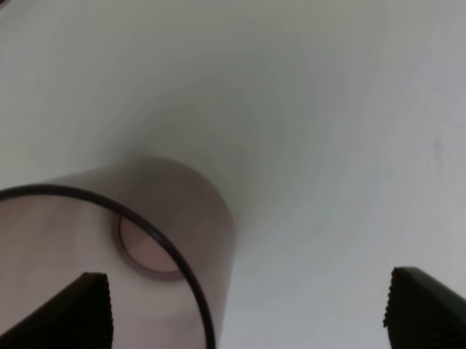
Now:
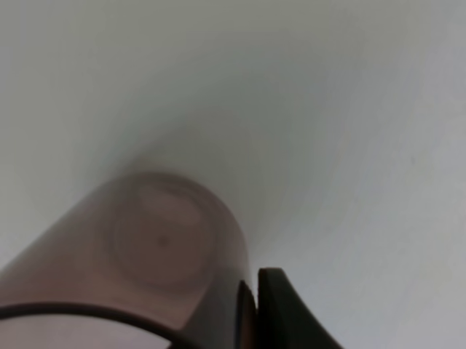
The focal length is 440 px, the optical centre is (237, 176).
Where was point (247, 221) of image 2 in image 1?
[245, 227]
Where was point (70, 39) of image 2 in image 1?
[92, 66]
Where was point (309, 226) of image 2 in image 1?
[300, 232]
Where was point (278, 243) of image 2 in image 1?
[272, 247]
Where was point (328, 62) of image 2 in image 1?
[317, 89]
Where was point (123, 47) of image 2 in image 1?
[139, 73]
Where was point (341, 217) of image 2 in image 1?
[328, 224]
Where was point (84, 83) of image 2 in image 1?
[104, 104]
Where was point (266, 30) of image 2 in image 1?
[263, 61]
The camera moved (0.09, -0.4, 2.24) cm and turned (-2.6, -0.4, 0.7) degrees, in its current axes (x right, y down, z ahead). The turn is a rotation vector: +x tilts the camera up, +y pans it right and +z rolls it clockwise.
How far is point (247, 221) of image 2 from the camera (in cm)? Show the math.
Match in image 1: (245, 227)
Lens distortion: small
With the camera's turn undone = (245, 227) rotated by (2.6, 0.4, -0.7) degrees = (249, 207)
Parallax in y = 207 - 221 = -14 px
Pixels from centre = 207 - 176 = 31 px
Depth = (focal length * move down - pixels from centre * move ahead) / parallax = (440 * (-0.4) - 31 * 2.24) / (-14) = (-176 - 69.44) / (-14) = -245.44 / (-14) = 17.5 cm
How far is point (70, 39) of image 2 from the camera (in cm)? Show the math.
Match in image 1: (92, 66)
Lens distortion: small
With the camera's turn undone = (92, 66) rotated by (2.6, 0.4, -0.7) degrees = (92, 47)
Parallax in x = 92 - 70 = 22 px
Pixels from centre = 92 - 237 = -145 px
Depth = (focal length * move right - pixels from centre * move ahead) / parallax = (440 * 0.09 - (-145) * 2.24) / 22 = (39.6 - (-324.8)) / 22 = 364.4 / 22 = 16.6 cm
